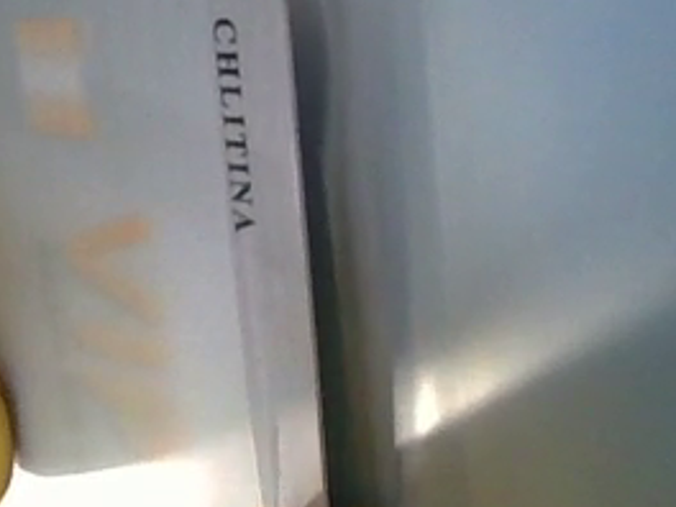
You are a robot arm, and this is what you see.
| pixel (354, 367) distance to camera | 9 centimetres |
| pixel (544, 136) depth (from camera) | 7 centimetres |
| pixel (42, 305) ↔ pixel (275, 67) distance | 4 centimetres |
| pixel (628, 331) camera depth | 7 centimetres |
